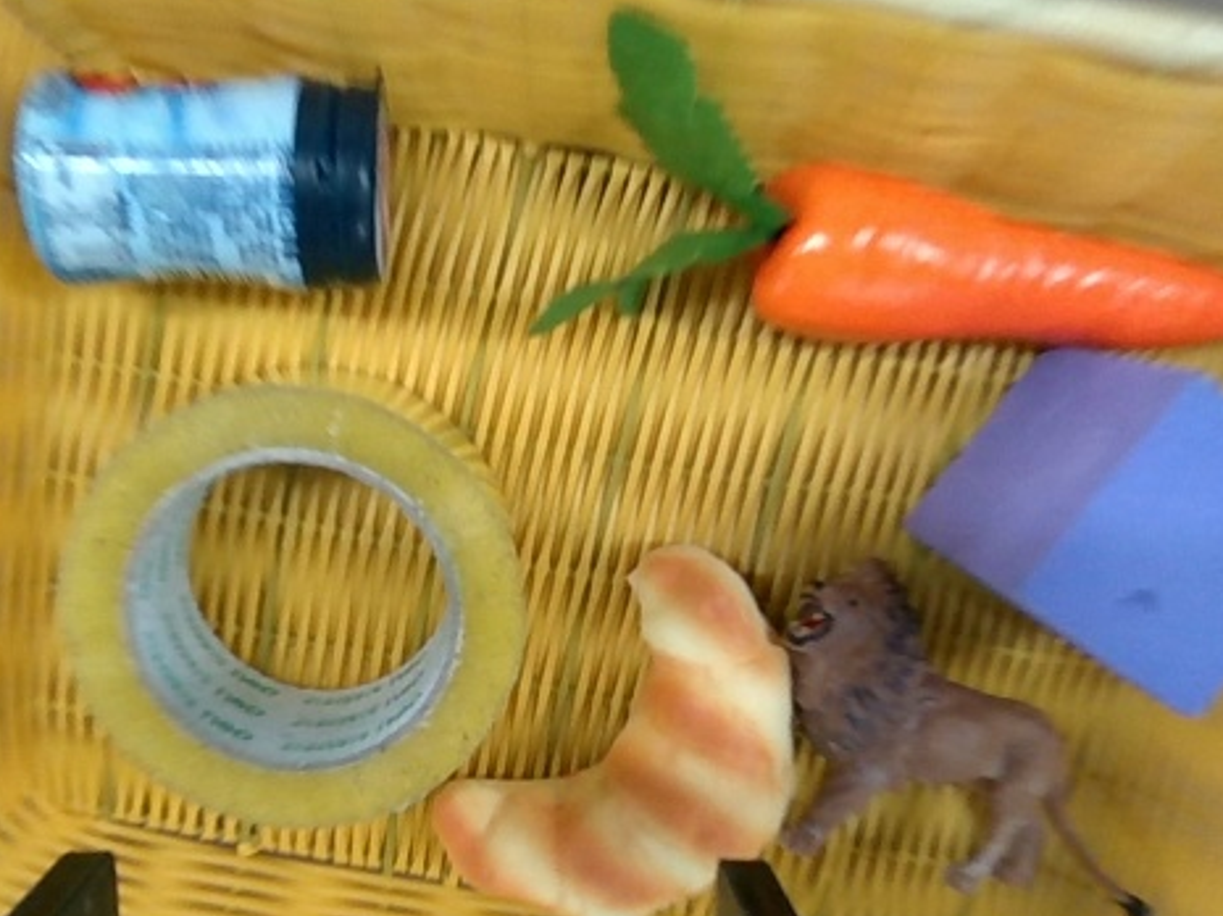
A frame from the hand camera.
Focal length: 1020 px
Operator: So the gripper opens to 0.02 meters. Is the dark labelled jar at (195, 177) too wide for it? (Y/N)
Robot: Y
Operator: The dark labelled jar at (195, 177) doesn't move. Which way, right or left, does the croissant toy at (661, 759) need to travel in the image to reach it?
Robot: left
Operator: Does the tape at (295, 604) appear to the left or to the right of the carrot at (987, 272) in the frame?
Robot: left
